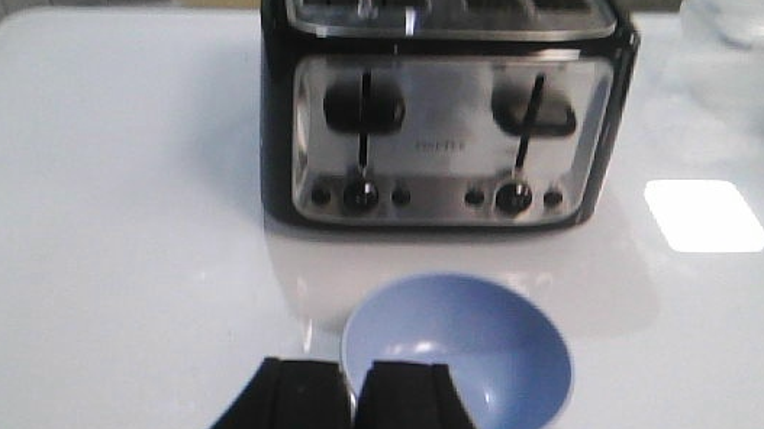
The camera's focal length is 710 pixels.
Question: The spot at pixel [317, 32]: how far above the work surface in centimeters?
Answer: 16.7 cm

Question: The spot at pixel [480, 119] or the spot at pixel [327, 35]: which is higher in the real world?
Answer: the spot at pixel [327, 35]

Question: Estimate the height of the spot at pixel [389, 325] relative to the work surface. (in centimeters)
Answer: 2.9 cm

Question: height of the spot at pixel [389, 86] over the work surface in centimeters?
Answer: 13.6 cm

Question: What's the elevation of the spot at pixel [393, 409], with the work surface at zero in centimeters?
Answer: 29.5 cm

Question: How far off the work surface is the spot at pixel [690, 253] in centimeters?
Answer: 0.0 cm

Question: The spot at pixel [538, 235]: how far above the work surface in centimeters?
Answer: 0.0 cm

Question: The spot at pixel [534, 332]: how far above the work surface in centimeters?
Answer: 4.1 cm

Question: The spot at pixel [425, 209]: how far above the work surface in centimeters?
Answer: 3.6 cm

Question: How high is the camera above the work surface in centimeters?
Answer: 38.1 cm

